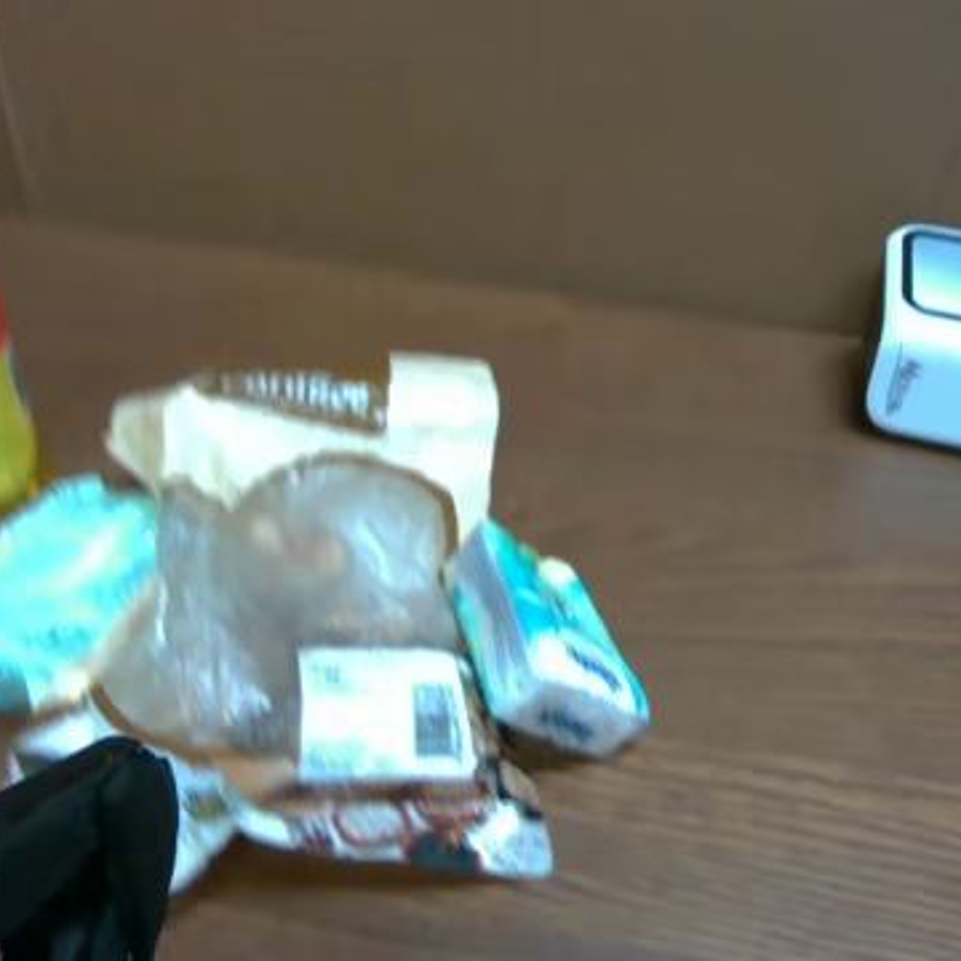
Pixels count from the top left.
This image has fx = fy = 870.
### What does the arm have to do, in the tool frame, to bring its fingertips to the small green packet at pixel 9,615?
Left: 7.0 in, then down: 3.2 in, then forward: 5.9 in.

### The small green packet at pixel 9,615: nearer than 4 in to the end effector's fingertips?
No.

